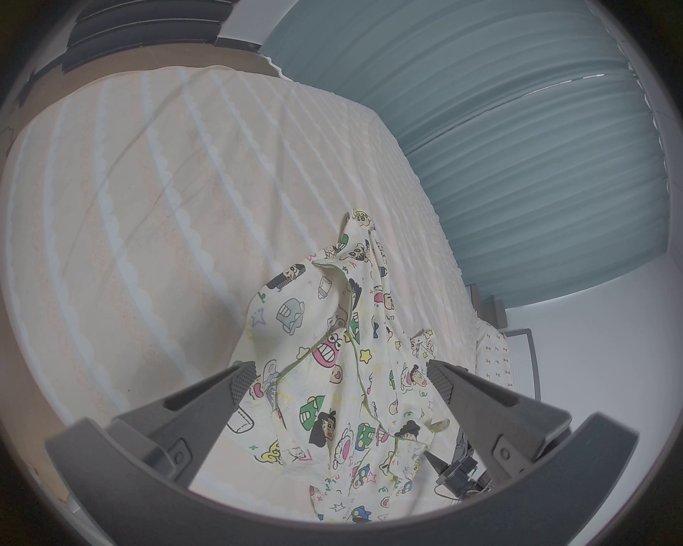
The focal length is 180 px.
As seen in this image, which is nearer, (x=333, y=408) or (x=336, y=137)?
(x=333, y=408)

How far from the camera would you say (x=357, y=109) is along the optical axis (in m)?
0.67

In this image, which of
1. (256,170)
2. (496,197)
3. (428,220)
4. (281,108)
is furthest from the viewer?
(496,197)

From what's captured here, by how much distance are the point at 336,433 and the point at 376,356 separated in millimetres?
145

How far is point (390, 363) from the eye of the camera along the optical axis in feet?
1.07

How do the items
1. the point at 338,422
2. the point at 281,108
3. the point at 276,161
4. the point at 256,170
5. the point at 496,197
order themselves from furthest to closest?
the point at 496,197 > the point at 281,108 > the point at 276,161 > the point at 256,170 > the point at 338,422

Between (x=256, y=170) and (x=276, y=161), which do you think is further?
(x=276, y=161)

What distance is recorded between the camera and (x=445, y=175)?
1.10m

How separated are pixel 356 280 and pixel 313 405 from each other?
0.18m

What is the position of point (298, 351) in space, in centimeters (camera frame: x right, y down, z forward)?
(-5.3, 10.0, 21.9)

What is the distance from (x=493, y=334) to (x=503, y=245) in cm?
69.9

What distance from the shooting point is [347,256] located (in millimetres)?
294

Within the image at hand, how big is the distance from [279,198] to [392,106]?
130.9cm

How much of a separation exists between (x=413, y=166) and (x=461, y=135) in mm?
403

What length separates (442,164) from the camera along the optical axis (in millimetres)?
1064

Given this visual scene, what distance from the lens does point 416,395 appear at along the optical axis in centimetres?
38.3

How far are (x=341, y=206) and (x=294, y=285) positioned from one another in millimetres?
211

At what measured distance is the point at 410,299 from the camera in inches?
18.54

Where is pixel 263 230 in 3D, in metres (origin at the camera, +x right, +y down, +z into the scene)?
(-0.104, -0.057, 0.233)

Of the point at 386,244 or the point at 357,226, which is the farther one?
the point at 386,244

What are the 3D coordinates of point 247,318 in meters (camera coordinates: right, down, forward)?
(-0.103, 0.051, 0.188)

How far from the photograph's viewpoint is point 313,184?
12.96 inches

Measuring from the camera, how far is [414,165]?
1164 millimetres
